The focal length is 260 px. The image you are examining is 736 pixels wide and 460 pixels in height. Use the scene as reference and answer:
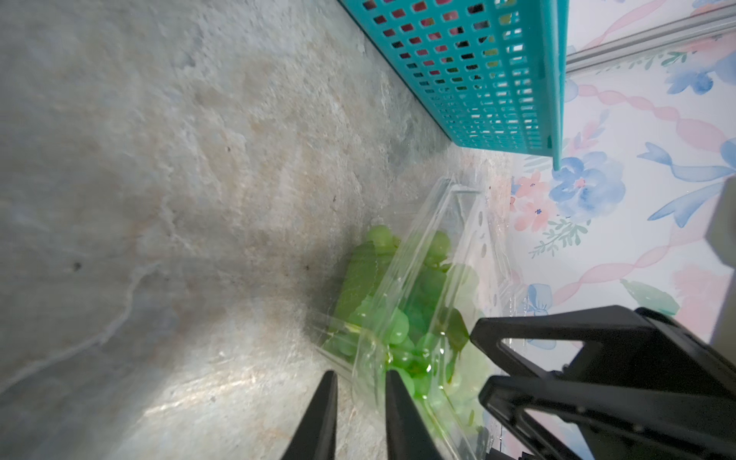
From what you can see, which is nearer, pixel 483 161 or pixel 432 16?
pixel 432 16

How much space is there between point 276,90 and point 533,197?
708 millimetres

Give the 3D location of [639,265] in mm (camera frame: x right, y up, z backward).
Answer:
(568, -57, -526)

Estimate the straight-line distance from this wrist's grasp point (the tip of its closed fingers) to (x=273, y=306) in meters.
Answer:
0.058

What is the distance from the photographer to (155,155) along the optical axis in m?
0.090

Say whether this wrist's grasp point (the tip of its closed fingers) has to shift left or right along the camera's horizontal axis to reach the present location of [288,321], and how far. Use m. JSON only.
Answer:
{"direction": "left", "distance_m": 0.039}

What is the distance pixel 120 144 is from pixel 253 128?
0.158 ft

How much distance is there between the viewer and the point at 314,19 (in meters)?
0.142

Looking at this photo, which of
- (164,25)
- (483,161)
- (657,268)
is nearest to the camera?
(164,25)

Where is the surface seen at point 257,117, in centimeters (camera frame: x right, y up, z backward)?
(-4.9, 5.1, -11.8)

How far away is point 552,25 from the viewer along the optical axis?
115mm

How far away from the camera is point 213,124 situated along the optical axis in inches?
4.10

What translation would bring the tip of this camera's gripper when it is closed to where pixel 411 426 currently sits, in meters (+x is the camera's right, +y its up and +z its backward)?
(0.013, 0.004, 0.029)

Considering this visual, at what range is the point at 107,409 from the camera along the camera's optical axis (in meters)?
0.082

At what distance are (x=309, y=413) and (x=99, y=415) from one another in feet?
0.228

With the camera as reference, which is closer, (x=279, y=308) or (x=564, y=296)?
(x=279, y=308)

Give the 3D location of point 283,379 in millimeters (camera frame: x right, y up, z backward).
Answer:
(-41, -71, -134)

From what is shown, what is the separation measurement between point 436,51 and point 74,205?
191mm

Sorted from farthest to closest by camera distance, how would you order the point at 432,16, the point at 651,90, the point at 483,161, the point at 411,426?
the point at 651,90, the point at 483,161, the point at 432,16, the point at 411,426

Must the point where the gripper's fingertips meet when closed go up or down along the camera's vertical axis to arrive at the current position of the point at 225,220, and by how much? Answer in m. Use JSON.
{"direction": "up", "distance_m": 0.056}

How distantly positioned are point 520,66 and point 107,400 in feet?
0.782

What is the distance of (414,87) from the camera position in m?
0.213

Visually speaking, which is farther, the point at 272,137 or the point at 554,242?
the point at 554,242

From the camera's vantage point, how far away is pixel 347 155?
167 millimetres

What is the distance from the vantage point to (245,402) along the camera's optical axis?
0.118 m

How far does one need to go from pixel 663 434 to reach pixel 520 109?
18.7 cm

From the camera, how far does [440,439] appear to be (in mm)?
138
